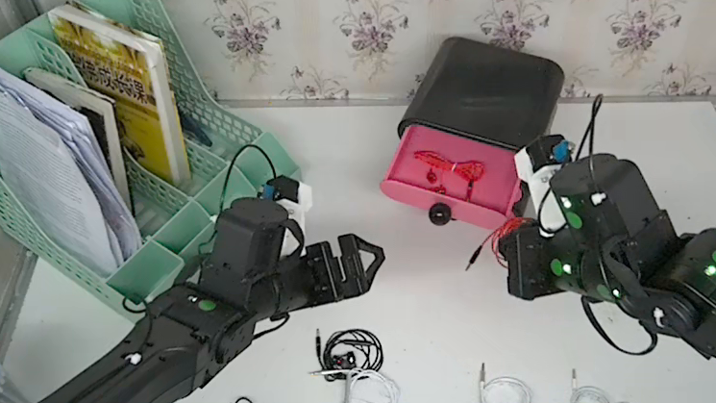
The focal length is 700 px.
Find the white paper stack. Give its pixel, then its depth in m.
(45, 147), 0.848 m
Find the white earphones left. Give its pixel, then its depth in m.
(371, 398), 0.897 m
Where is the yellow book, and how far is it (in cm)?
(128, 65), 93.3 cm
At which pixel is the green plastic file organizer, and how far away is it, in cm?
(227, 172), 102.7 cm
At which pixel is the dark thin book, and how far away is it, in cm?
(96, 109), 92.9 cm
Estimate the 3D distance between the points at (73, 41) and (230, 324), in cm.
54.9
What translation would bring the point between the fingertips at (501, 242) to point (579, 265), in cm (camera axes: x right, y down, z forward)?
4.1, 0.4, -15.3
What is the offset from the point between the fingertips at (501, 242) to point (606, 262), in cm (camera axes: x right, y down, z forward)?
4.3, -0.9, -22.1
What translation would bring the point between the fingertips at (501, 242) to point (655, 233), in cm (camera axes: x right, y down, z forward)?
8.5, -2.9, -20.7
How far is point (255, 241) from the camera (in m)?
0.648
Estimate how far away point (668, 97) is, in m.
1.275
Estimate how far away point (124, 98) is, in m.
0.987
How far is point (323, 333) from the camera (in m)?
0.955
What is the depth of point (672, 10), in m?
1.148
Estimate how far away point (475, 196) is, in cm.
94.4
